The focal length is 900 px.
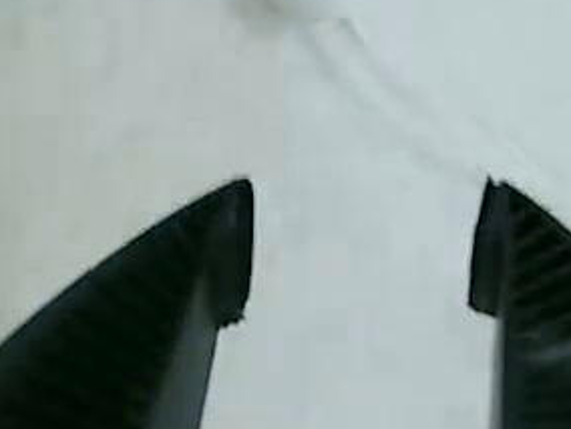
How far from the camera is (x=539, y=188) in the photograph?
0.296 m

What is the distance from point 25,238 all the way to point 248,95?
0.242 feet

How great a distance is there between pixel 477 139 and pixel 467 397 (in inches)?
3.17

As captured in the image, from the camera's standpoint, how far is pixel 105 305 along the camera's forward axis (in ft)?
0.370

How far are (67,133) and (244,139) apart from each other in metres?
0.050

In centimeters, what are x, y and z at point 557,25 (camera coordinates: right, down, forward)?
(9.3, -6.4, 30.2)

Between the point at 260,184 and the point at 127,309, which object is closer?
the point at 127,309

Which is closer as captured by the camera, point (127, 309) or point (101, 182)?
point (127, 309)

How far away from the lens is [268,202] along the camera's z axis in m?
0.269

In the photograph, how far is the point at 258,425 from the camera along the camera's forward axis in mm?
267

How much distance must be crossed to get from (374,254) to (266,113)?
54mm

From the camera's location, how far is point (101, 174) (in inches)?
10.01

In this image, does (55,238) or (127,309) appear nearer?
(127,309)

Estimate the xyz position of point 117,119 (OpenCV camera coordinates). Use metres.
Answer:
(-0.047, -0.027, 0.256)

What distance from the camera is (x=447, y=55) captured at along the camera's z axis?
0.288m

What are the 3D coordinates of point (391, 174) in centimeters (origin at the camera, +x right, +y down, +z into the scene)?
(3.3, -1.2, 28.1)

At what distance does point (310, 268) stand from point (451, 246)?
0.155ft

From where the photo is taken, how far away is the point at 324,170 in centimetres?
27.4

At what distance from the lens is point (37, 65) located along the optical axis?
0.819ft

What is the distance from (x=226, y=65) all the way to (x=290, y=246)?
5.7cm

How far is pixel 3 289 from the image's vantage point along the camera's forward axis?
247 millimetres
